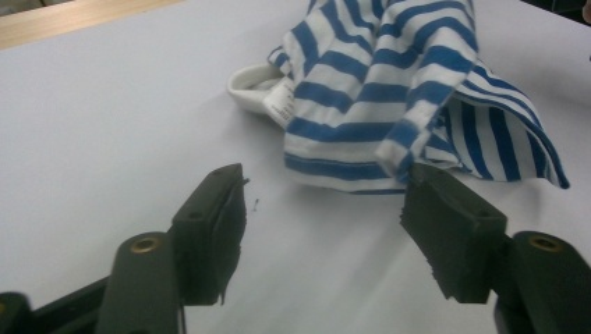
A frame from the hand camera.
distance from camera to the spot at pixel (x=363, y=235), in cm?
17.0 centimeters.
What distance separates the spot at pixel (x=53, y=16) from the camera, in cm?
30.5 centimeters.
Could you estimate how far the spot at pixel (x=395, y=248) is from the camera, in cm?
16.7 centimeters.
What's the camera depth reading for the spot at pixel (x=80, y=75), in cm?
22.6 centimeters.
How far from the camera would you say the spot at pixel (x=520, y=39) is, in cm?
33.2 centimeters.
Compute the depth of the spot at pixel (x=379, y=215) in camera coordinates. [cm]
17.9 centimeters.
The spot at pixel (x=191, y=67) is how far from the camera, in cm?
24.5 centimeters.
